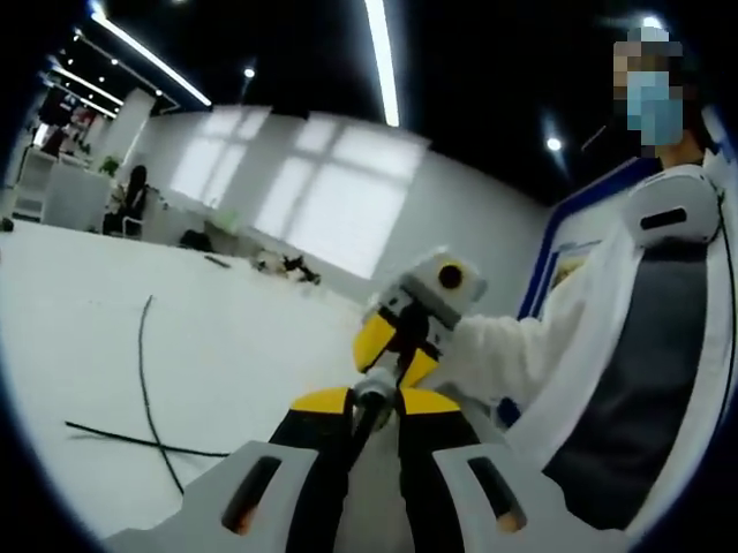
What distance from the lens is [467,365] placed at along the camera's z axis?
0.354 metres

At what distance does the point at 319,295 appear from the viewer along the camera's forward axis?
1.678 m

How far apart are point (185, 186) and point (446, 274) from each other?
402.4 cm

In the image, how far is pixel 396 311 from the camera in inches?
8.24

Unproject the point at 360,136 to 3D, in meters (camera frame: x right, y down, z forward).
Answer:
(-0.144, -1.664, 2.507)

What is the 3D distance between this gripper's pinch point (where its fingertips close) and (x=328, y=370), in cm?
60.5

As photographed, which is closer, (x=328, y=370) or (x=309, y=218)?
(x=328, y=370)

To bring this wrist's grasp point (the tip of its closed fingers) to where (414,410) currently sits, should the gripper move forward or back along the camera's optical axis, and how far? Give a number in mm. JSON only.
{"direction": "back", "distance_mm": 30}

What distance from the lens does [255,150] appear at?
8.532ft

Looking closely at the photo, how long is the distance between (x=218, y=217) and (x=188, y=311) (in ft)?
8.343

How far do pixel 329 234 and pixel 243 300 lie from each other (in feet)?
5.674

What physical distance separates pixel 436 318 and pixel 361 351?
0.110 metres

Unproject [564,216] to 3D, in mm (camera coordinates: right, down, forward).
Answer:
(2023, -665, 1930)

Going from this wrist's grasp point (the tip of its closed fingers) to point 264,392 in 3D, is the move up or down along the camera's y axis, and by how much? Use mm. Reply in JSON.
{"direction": "down", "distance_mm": 176}

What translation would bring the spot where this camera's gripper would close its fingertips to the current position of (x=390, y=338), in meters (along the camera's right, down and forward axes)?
(0.009, -0.016, 0.056)

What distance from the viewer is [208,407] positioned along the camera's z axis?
0.979ft

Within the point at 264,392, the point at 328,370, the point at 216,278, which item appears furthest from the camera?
the point at 216,278

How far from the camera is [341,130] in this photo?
8.287 ft

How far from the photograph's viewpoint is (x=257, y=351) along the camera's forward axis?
573 mm

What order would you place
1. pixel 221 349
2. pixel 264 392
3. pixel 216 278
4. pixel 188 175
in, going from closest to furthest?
pixel 264 392
pixel 221 349
pixel 216 278
pixel 188 175

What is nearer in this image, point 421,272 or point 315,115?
point 421,272

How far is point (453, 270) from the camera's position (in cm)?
23.5

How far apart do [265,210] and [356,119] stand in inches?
61.17

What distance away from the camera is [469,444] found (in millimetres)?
58

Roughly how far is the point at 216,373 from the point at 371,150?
105.79 inches

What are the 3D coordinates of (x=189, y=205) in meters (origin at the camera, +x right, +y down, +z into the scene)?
(-2.611, -1.047, 2.654)
